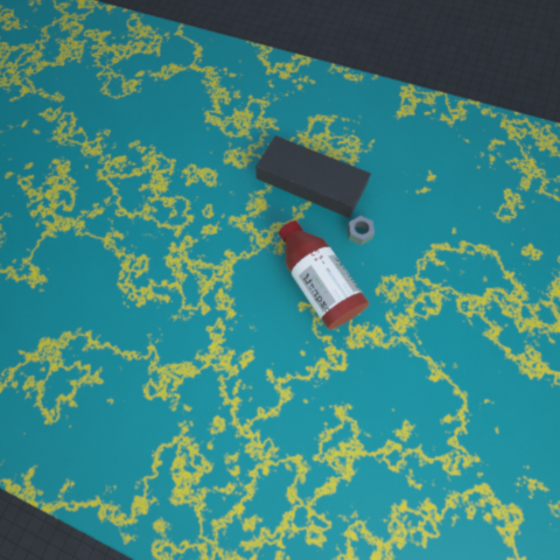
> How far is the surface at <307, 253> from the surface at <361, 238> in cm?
around 9.6 centimetres
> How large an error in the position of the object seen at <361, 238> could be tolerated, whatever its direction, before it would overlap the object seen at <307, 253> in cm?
around 4.3 centimetres
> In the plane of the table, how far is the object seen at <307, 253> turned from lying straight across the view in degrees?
around 59°
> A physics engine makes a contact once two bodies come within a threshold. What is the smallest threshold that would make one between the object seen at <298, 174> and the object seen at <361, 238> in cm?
around 1.0 centimetres
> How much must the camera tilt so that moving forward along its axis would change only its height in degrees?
around 22°
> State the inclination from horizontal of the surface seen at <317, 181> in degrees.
around 0°
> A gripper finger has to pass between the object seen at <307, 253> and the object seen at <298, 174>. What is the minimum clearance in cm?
around 5.4 centimetres
